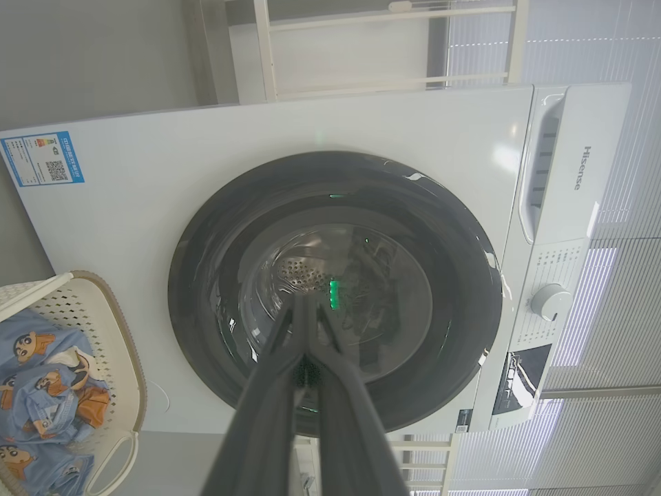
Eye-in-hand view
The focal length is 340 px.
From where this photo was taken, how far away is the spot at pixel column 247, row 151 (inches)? 16.0 inches.
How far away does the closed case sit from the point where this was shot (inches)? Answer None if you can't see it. None
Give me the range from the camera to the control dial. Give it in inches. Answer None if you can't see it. 18.9 inches.
